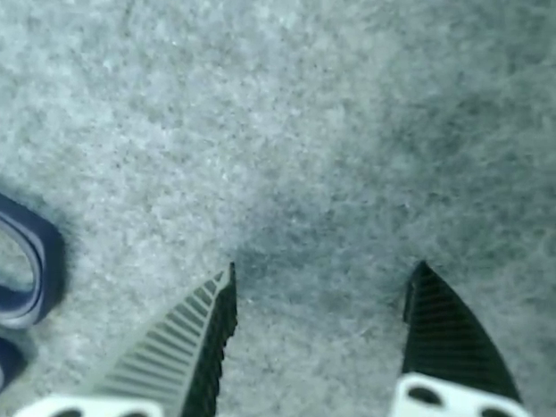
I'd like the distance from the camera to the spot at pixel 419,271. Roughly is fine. 12 centimetres.
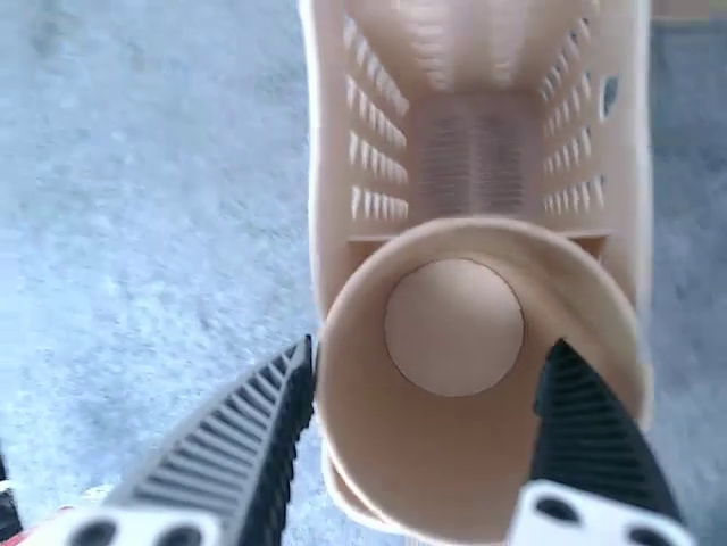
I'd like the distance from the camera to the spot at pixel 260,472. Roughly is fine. 9 centimetres.
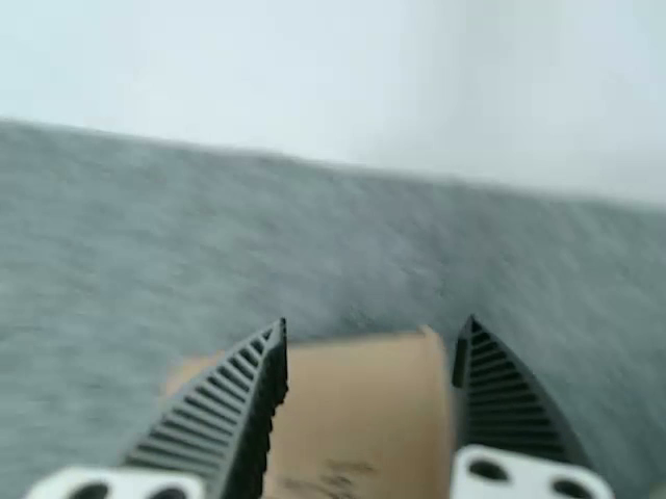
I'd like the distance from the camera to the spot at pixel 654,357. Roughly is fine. 20 centimetres.
